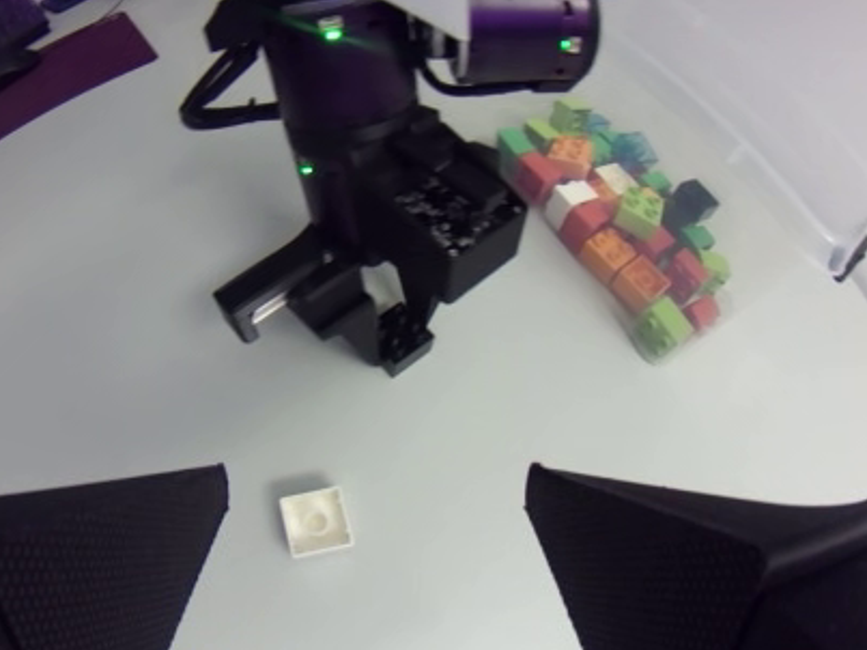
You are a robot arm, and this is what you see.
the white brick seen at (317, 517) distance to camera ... 0.236 m
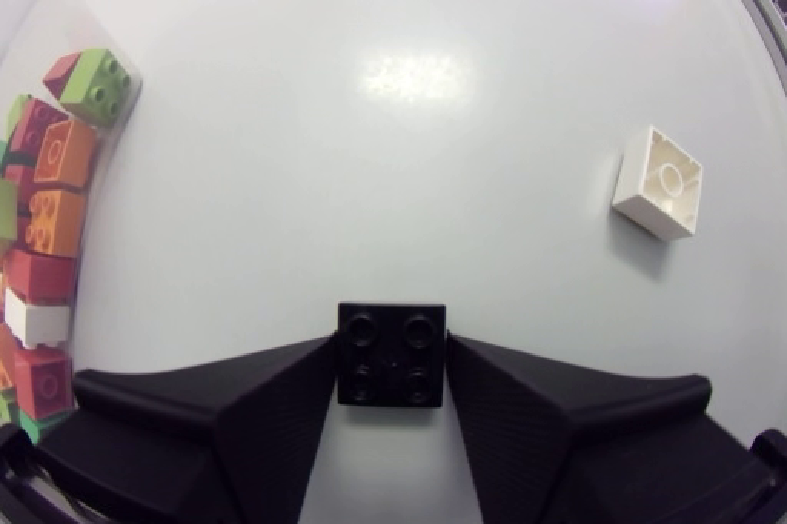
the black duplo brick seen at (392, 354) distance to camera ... 0.094 m
